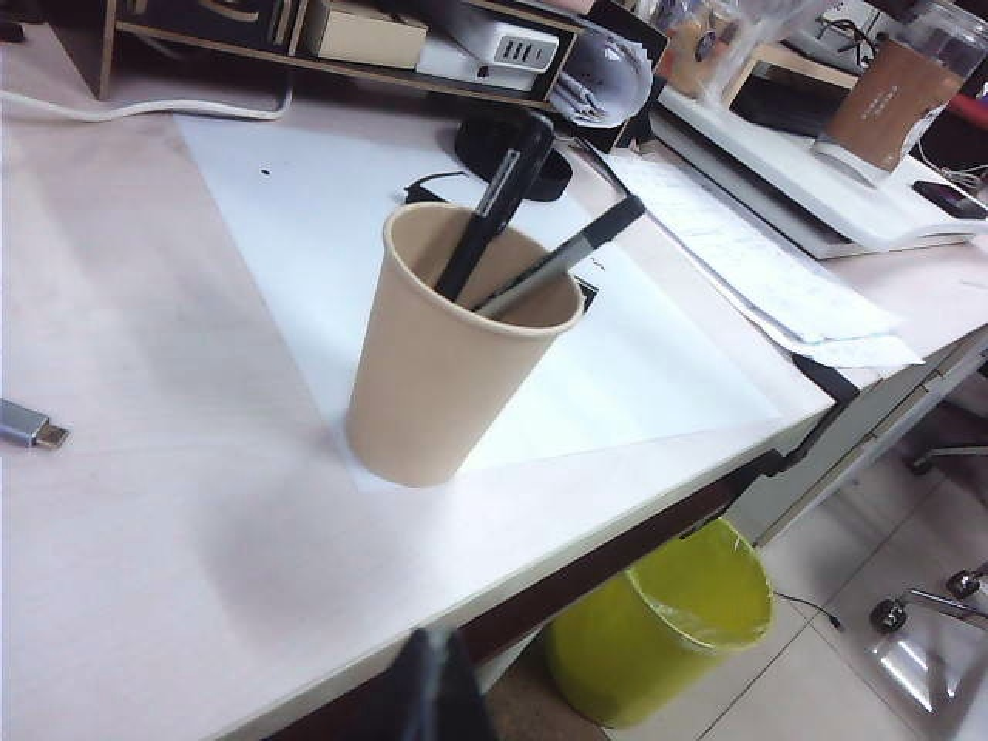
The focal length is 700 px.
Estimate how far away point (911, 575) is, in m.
1.49
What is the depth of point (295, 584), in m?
0.23
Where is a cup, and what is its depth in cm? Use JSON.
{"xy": [439, 357], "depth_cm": 23.6}
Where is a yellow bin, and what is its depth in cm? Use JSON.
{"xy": [666, 642], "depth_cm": 83.0}
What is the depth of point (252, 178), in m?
0.41
